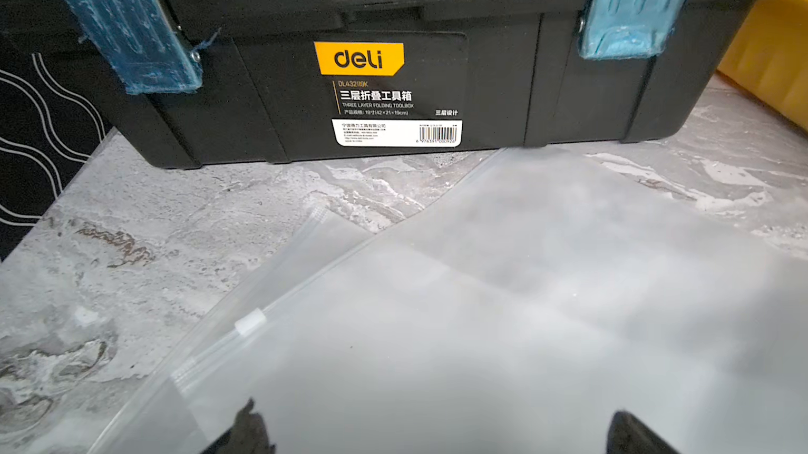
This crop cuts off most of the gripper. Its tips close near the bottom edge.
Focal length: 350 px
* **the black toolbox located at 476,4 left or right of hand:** right
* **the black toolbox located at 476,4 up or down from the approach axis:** up
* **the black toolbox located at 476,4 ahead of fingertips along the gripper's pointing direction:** 13.7 centimetres
